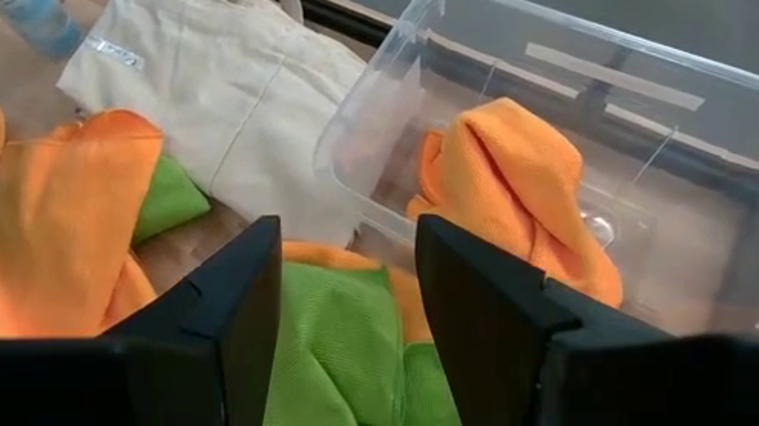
What's the vertical misalignment between the gripper heading and the orange cloth seen at x=62, y=281, seen in the wrist cam? In cm, please. A rough figure will do. Just the number. Positive means up.
-18

Would you say the green cloth seen at x=174, y=204 is less than 20 centimetres from the gripper's fingertips? (Y/N)
N

How far away along the pointing direction is the white bag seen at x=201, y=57 from the gripper fingertips? In cm, please. A rough figure will do. Just the number.
39

Sideways adjustment for the orange cloth seen at x=62, y=281? In cm, please. A rough figure will do. Just the number. Count right as positive.
-21

For alignment with the white bag, would you move the gripper left or right?
left

